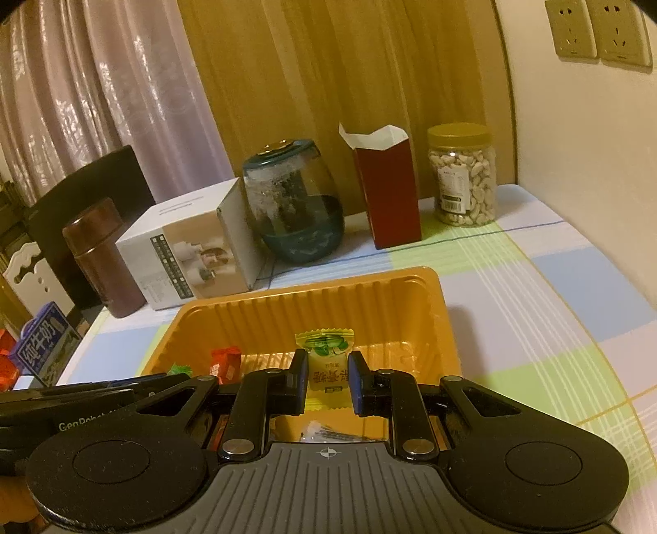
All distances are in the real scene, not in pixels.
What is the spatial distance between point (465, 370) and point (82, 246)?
0.56 metres

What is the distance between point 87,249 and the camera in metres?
0.39

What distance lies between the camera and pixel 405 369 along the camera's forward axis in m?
0.26

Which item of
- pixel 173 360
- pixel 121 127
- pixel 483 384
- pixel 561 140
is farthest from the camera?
pixel 121 127

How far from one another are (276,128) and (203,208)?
0.592 feet

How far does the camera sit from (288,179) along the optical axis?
372mm

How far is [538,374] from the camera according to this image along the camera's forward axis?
0.691ft

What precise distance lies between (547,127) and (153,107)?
146.9cm

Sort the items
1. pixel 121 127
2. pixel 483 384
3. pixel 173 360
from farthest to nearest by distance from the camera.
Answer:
pixel 121 127
pixel 173 360
pixel 483 384

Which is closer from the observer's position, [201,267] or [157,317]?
[201,267]

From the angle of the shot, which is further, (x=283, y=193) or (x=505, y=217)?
(x=505, y=217)

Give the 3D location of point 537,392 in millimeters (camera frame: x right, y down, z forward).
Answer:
(173, 89, 199)

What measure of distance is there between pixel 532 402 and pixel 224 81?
1.848ft

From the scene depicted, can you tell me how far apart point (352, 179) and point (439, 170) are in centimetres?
15.4

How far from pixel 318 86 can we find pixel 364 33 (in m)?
0.12

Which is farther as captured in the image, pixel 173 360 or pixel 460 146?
pixel 460 146

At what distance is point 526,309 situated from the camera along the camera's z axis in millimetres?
269

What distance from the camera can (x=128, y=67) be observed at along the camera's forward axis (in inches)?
36.99

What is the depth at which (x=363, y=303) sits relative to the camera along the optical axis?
27.6 centimetres

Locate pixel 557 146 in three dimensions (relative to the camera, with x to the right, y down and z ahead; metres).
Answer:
(0.347, -0.207, 0.332)

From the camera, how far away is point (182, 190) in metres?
1.30

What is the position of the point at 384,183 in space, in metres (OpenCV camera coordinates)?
(0.072, -0.124, 0.363)

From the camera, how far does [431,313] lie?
0.22 meters
